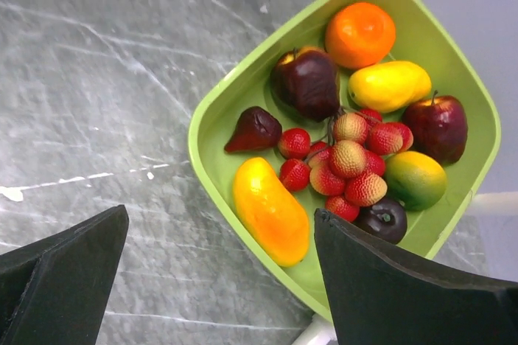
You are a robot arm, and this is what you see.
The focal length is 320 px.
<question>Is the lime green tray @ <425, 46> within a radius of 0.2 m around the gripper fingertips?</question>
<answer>No.</answer>
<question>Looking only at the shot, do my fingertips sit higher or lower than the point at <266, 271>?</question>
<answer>Higher.</answer>
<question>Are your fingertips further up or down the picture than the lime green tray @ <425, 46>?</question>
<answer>Down.</answer>
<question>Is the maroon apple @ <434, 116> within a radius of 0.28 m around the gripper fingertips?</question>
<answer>No.</answer>
